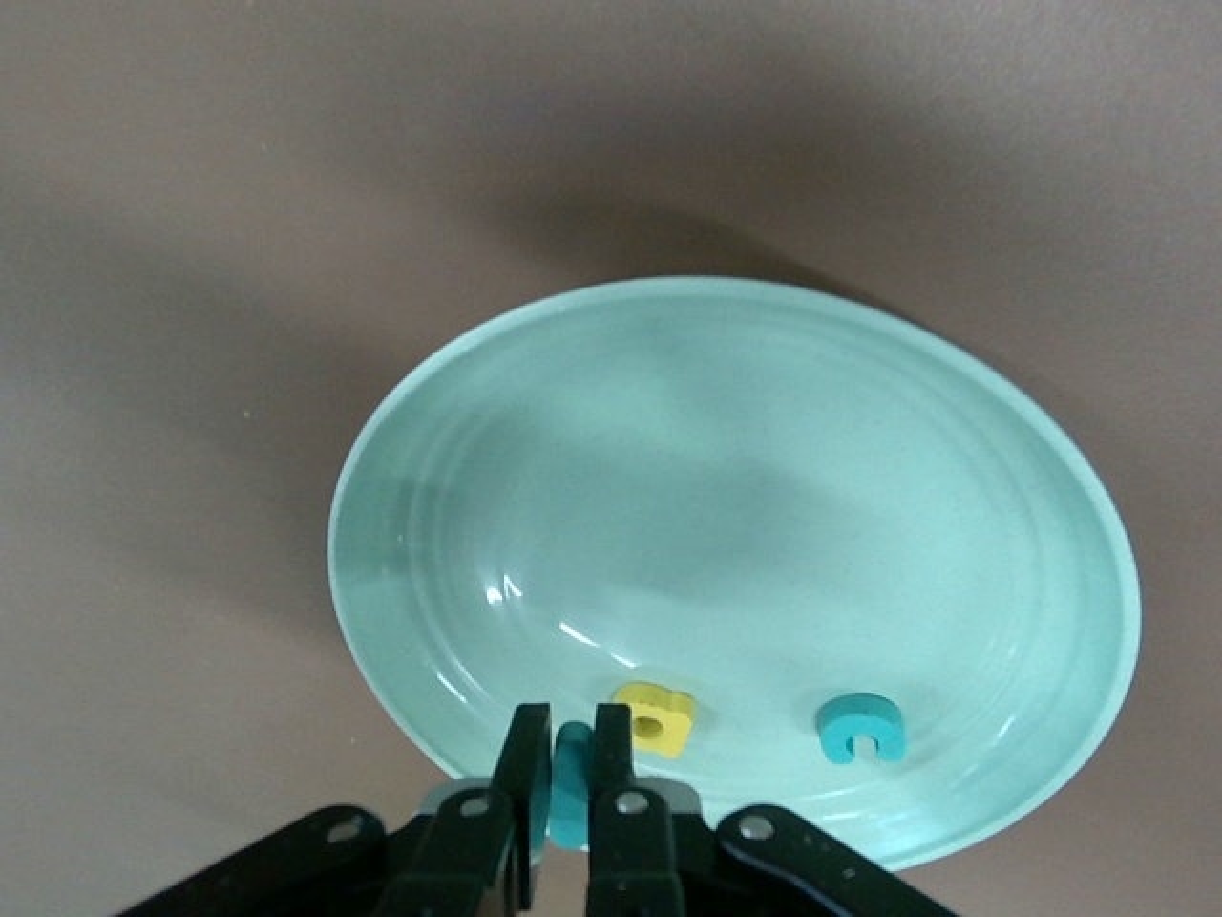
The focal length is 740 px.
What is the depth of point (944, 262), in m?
0.151
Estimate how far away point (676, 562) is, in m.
0.201
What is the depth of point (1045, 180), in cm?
14.0
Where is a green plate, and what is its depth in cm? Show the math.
Pixel: (726, 478)
Opposite edges: (342, 473), (1138, 640)
Size in the image = √((1138 - 342)² + (640 - 473)²) = 813 px
True size ≈ 18.5 cm
Distance = focal length · true size / size in the image = 740 · 18.5 / 813 = 16.8 cm
